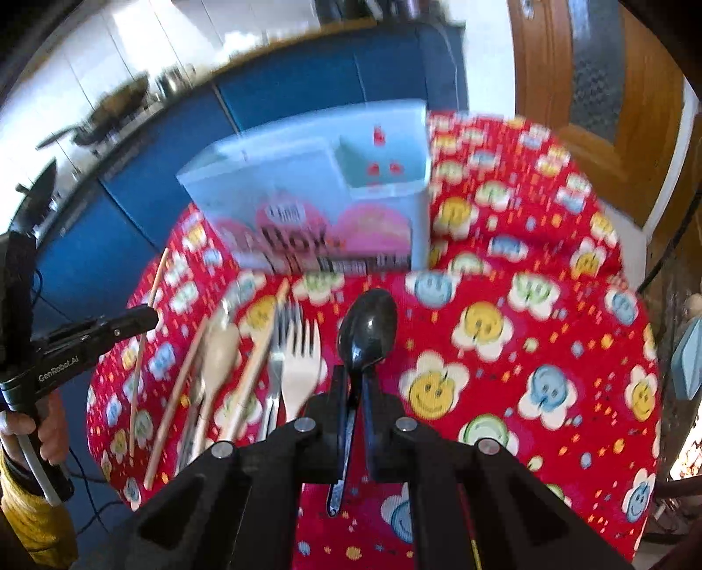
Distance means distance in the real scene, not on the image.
(1) Let me check the distance from pixel (274, 384) to pixel (204, 247).
Solution: roughly 234 mm
(2) Find the depth of pixel (204, 247).
Solution: roughly 308 mm
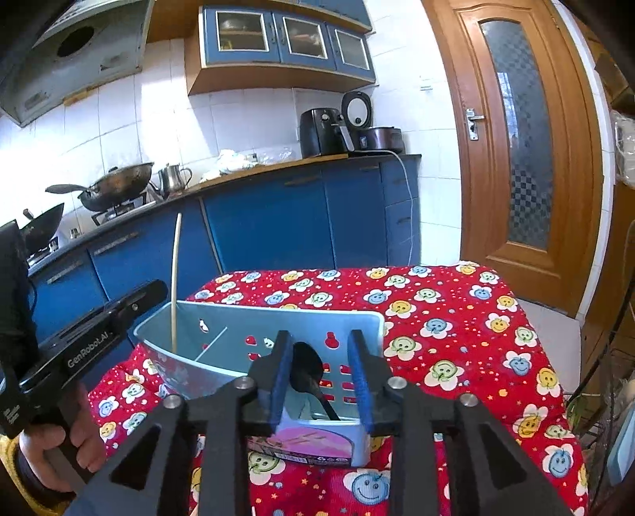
(3) Let me check the distance from pixel (272, 216) to pixel (304, 239).
Solution: roughly 167 mm
(4) Find the depth of pixel (375, 324).
Solution: roughly 145 mm
